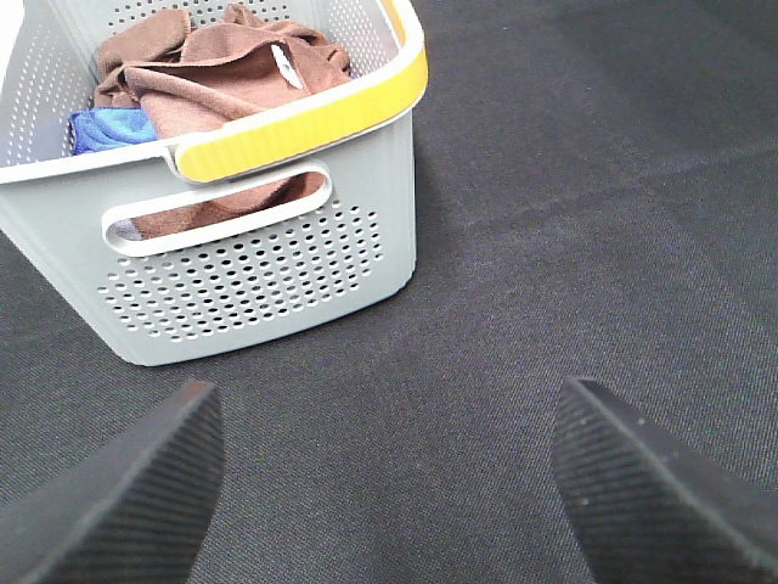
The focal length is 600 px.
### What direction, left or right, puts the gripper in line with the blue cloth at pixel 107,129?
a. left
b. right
a

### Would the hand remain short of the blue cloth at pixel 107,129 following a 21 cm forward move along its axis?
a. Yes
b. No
a

